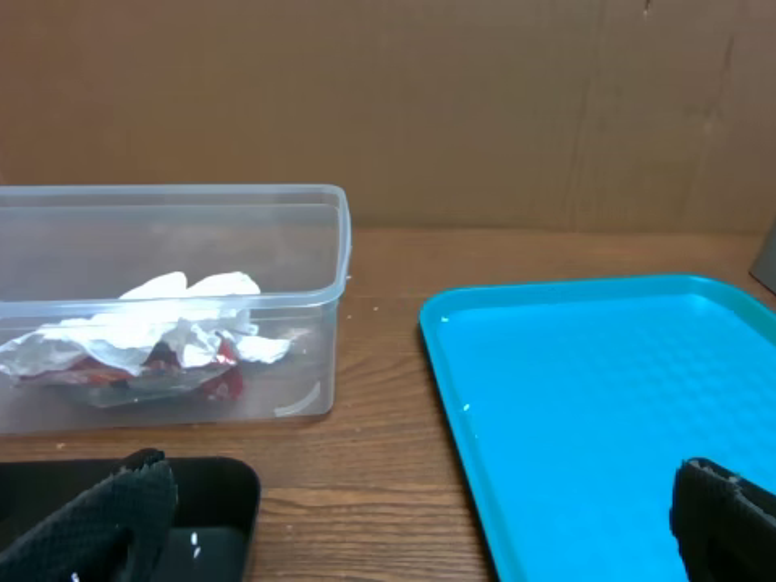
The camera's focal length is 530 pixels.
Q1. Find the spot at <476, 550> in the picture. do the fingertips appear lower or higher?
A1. Higher.

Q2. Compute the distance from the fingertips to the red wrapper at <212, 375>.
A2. 0.247 metres.

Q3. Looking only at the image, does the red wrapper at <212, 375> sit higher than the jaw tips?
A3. Yes.

